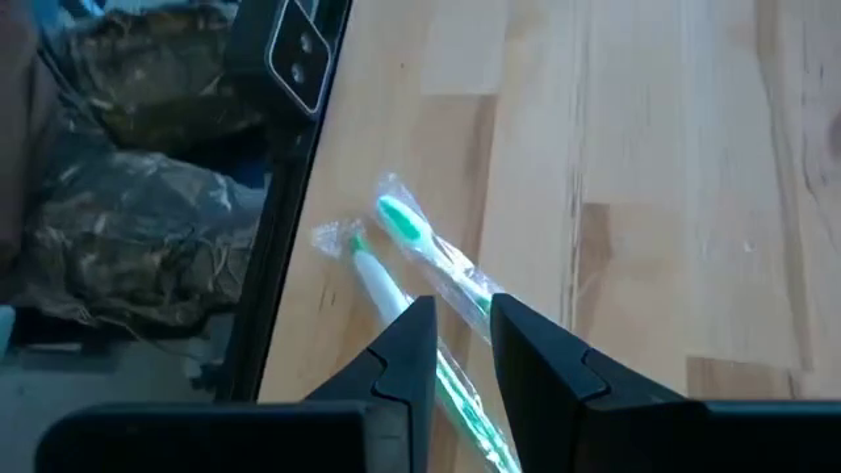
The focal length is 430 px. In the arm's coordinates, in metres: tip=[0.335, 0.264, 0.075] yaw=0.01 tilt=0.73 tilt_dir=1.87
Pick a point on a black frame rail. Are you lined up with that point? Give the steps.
Black frame rail: at (296, 197)
Spot straight below the gripper: (500, 340)
Gap right in the picture: about -0.100 m
Gap up in the picture: about 0.073 m
Picture right, in the arm's axes = (cos(yaw), sin(yaw)) = (cos(0.01), sin(0.01)) = (1.000, 0.010)
Picture up, in the arm's axes = (-sin(yaw), cos(yaw)) = (-0.010, 1.000)
Move = gap right * picture right + gap up * picture up = -0.100 * (1.000, 0.010) + 0.073 * (-0.010, 1.000) = (-0.101, 0.072) m
Target = tip + move = (0.335, 0.264) + (-0.101, 0.072) = (0.234, 0.336) m
Distance to move = sqrt((-0.101)^2 + 0.072^2) = 0.124 m
Lined up (within 0.02 m)? 0.124 >= 0.02, so no
